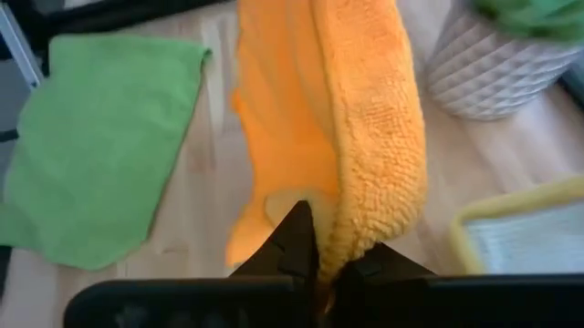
the spot at x=171, y=161 depth value (millimeters)	398
deeper object, the spot at x=37, y=17 vs the spot at x=383, y=215	spot at x=37, y=17
estimated depth of the spot at x=565, y=97 (millimeters)	377
the spot at x=205, y=236 z-depth (millimeters)	351
